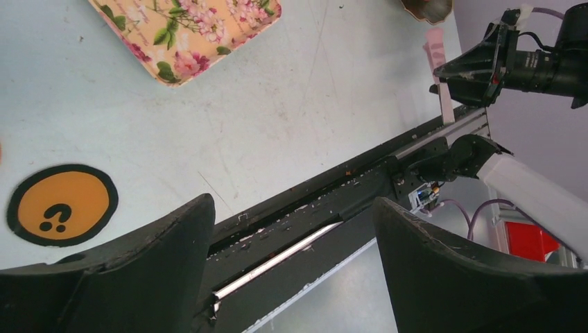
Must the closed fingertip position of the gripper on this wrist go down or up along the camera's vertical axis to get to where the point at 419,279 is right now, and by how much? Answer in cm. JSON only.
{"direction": "down", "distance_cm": 1.8}

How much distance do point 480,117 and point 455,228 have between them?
0.297 m

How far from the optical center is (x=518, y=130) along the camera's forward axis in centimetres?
73.4

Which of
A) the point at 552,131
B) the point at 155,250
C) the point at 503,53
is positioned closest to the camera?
the point at 155,250

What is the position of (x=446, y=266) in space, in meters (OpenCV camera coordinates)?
(0.039, 0.026, 0.076)

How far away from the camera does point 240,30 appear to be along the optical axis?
1.329 ft

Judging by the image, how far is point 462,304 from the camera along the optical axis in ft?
0.225

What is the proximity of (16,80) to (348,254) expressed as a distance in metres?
0.482

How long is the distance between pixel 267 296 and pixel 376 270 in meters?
0.229

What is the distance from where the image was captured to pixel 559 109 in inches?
25.79

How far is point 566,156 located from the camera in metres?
0.675

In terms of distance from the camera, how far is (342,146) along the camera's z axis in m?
0.509

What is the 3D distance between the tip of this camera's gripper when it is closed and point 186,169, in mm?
258

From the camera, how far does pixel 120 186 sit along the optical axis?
330 mm

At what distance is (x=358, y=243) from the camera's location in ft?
1.708

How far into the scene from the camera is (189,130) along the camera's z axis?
371 mm

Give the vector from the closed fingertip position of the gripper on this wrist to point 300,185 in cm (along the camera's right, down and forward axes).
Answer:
(0.9, 1.1, 31.8)

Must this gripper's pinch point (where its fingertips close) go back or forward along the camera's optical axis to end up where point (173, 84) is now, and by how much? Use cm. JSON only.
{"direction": "forward", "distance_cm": 19.9}

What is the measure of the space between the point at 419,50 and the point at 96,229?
650 mm

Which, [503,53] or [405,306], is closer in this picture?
[405,306]

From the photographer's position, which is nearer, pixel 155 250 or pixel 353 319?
pixel 155 250

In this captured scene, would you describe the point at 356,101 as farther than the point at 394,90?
No

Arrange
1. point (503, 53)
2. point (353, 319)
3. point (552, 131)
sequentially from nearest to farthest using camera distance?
point (503, 53) → point (353, 319) → point (552, 131)

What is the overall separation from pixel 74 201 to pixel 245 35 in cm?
28.6

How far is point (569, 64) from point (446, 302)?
1.657 feet

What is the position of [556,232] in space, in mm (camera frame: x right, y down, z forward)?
(352, 87, 398)

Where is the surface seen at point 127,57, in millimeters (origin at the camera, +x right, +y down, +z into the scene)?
(-191, -124, 334)
